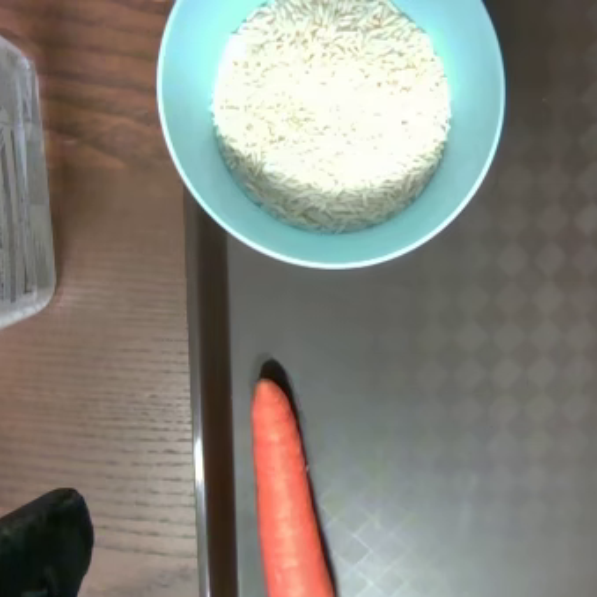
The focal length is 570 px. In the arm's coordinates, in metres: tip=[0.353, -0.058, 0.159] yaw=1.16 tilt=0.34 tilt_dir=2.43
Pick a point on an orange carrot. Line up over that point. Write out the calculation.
Orange carrot: at (298, 582)
Spot straight below the gripper: (323, 342)
Error right in the image: about -0.012 m
Error up in the image: about -0.103 m
Image right, in the arm's axes = (cos(yaw), sin(yaw)) = (cos(1.16), sin(1.16)) = (0.399, 0.917)
Image up, in the arm's axes = (-sin(yaw), cos(yaw)) = (-0.917, 0.399)
Move = error right * image right + error up * image up = -0.012 * (0.399, 0.917) + (-0.103) * (-0.917, 0.399) = (0.090, -0.052) m
New position = tip + move = (0.353, -0.058) + (0.090, -0.052) = (0.443, -0.110) m
Distance to move = sqrt(0.090^2 + (-0.052)^2) = 0.104 m
Lined up already (within 0.02 m)? 0.104 >= 0.02, so no
